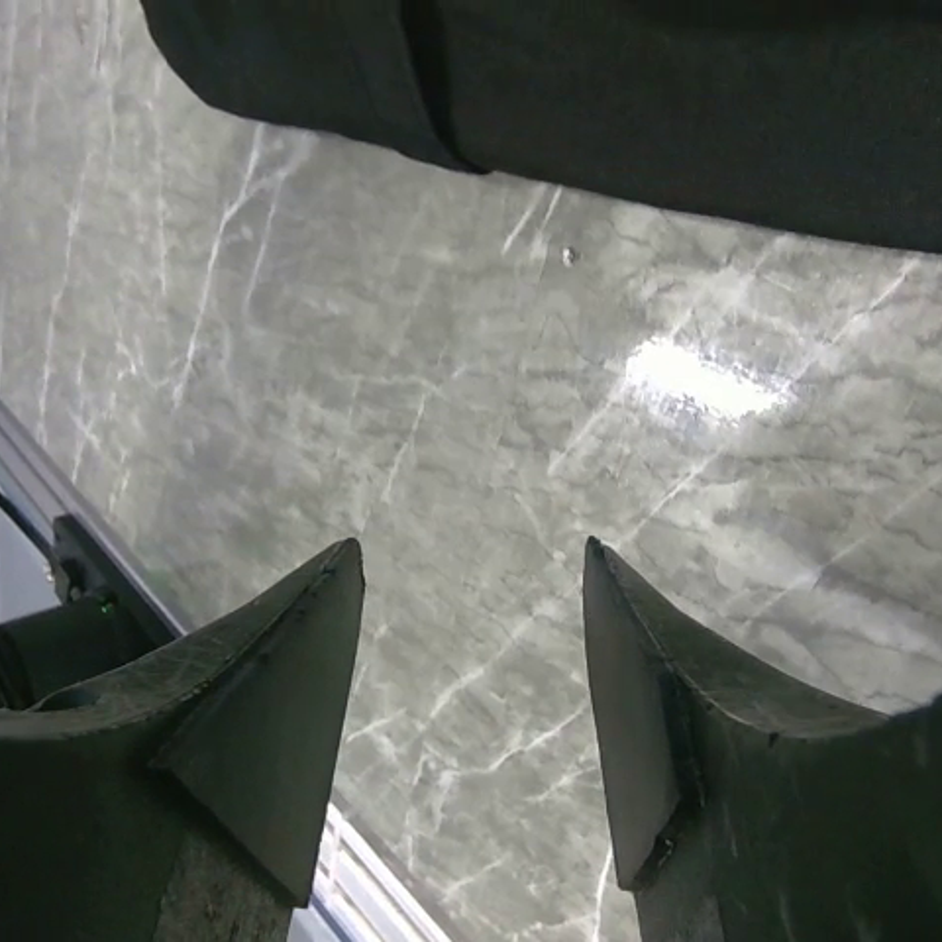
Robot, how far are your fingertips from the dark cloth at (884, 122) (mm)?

111

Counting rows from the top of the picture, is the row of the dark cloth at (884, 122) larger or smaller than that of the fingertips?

smaller

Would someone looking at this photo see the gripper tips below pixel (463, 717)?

no

